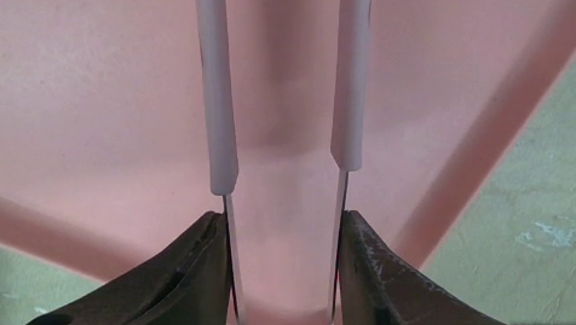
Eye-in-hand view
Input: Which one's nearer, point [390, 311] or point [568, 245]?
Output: point [390, 311]
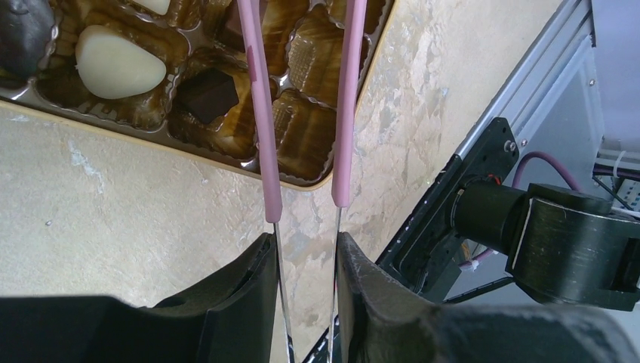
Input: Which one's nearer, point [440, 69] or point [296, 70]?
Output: point [296, 70]
